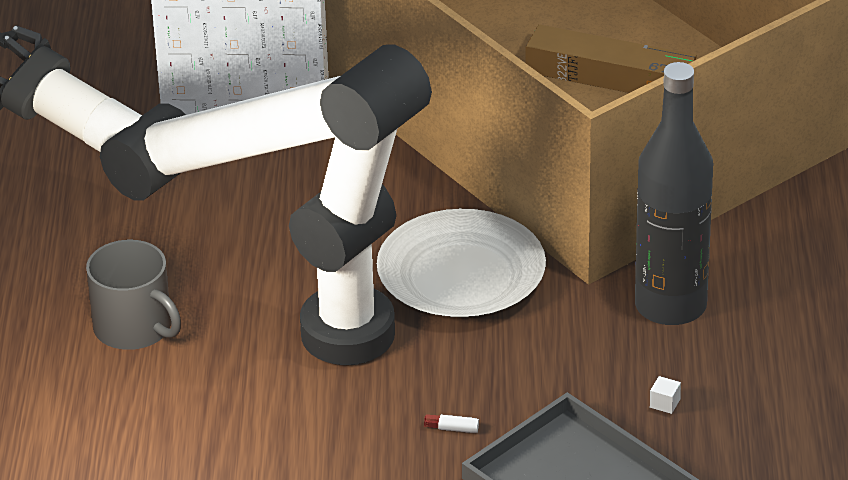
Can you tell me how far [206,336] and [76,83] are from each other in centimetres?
32.3

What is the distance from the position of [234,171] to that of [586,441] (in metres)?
0.586

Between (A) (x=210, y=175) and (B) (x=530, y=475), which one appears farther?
(A) (x=210, y=175)

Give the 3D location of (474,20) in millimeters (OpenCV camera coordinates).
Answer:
(59, -257, 3858)

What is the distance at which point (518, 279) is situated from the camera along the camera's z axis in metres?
3.481

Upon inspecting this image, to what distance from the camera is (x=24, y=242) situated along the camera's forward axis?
356.1 cm

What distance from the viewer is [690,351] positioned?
3.400 meters

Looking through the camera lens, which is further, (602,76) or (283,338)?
(602,76)

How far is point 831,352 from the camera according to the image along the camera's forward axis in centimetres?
339.4

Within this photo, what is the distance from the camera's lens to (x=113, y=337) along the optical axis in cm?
341.4

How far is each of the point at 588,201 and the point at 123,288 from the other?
49.9cm

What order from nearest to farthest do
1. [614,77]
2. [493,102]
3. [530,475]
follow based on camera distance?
[530,475], [493,102], [614,77]

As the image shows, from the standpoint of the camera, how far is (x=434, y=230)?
3.541 metres

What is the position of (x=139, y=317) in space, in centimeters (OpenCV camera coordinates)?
(-29.4, 8.0, 339.6)

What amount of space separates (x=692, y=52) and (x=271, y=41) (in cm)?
51.1

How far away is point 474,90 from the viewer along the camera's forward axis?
138.34 inches

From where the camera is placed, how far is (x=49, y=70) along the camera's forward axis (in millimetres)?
3551
